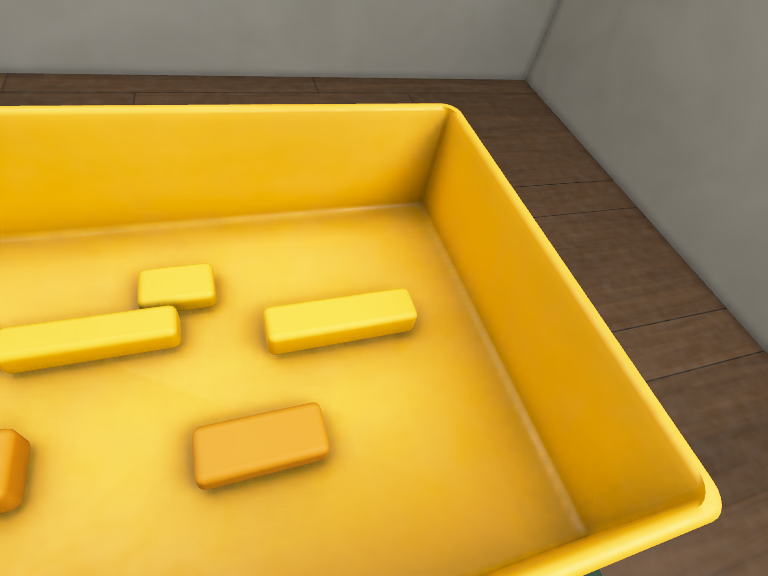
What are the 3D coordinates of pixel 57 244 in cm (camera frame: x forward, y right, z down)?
(40.3, -29.4, -3.9)

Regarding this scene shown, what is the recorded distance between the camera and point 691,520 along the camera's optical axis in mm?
222

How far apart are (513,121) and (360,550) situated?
2.237 metres

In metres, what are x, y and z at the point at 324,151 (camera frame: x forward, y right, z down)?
(0.426, -0.057, -0.130)

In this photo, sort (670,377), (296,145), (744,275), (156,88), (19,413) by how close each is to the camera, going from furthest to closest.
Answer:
(156,88) → (744,275) → (670,377) → (296,145) → (19,413)

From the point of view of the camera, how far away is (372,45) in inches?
82.38

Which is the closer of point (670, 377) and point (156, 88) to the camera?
point (670, 377)

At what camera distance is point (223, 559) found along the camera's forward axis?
281 millimetres

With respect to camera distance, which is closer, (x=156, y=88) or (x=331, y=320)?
(x=331, y=320)

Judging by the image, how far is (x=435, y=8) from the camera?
2044 mm

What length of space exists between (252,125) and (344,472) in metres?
0.291

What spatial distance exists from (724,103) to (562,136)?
71.6 cm

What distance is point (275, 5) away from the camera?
6.043 feet

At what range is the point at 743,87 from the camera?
148.4 cm

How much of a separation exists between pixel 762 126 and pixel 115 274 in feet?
6.144

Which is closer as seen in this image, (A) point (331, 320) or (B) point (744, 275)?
(A) point (331, 320)

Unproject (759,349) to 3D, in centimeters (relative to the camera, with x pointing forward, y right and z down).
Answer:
(153.1, 128.5, 21.0)

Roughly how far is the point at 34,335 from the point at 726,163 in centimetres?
196.7

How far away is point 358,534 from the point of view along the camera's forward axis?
0.302 metres

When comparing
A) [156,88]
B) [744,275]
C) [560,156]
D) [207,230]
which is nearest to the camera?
[207,230]

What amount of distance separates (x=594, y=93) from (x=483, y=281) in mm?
2066

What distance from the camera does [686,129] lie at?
1682 mm

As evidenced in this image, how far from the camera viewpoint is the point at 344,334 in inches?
14.79
